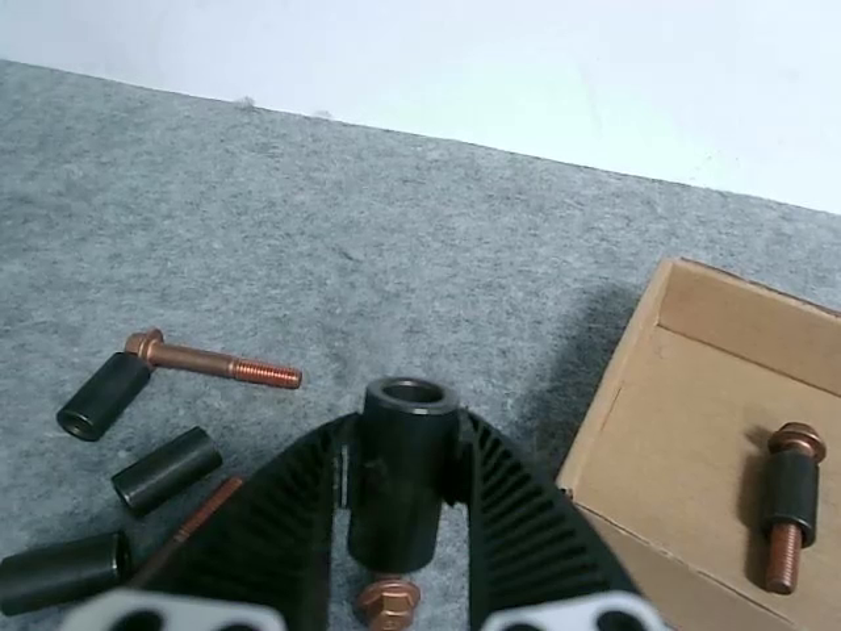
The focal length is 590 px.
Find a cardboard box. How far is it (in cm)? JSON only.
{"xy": [723, 358], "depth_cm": 29.9}
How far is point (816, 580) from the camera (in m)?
0.214
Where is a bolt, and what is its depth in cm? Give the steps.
Location: (147, 345)
Endpoints: (128, 339), (296, 387)
Apparent size = sqrt((296 - 128)^2 + (387 - 339)^2) = 175 px
Physical size ≈ 7.4 cm
Depth = focal length * physical size / apparent size = 590 * 7.4 / 175 = 24.9 cm
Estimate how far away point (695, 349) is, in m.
0.303
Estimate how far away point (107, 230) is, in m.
0.331
